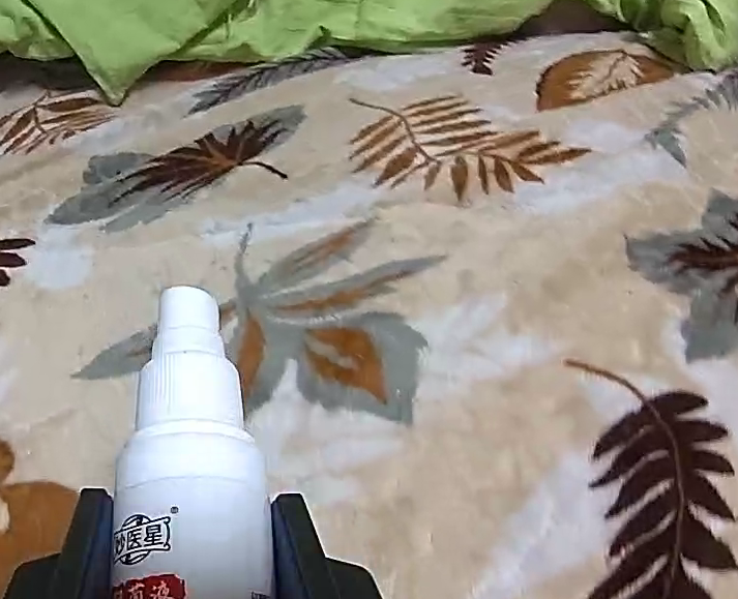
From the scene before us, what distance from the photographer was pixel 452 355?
271mm

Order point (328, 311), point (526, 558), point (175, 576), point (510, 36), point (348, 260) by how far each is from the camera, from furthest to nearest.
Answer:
1. point (510, 36)
2. point (348, 260)
3. point (328, 311)
4. point (526, 558)
5. point (175, 576)

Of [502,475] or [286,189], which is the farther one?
[286,189]

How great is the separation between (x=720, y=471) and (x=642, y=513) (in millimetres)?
41

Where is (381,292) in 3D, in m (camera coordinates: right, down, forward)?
(0.006, -0.003, 0.306)

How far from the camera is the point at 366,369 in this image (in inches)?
10.56

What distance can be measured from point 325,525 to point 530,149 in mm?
285

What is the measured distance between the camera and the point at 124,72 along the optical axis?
20.28 inches

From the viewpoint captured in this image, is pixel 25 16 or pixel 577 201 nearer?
pixel 577 201

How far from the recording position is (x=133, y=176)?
1.335 feet

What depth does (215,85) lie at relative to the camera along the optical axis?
521mm

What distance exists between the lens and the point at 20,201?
0.397 m

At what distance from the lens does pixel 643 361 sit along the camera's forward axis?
259 mm

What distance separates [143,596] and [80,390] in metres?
0.201

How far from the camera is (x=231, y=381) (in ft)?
0.410

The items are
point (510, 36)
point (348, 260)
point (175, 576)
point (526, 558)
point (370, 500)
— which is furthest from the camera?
point (510, 36)

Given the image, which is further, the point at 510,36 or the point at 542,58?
the point at 510,36

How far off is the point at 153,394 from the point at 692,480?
196mm

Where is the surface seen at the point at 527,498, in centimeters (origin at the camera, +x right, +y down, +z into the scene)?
(5.9, 6.7, 21.3)

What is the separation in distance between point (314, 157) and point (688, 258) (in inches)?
9.53

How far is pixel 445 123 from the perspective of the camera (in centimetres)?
43.8

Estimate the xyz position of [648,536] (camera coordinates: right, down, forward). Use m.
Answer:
(0.102, 0.077, 0.195)

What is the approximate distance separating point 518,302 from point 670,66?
365 mm
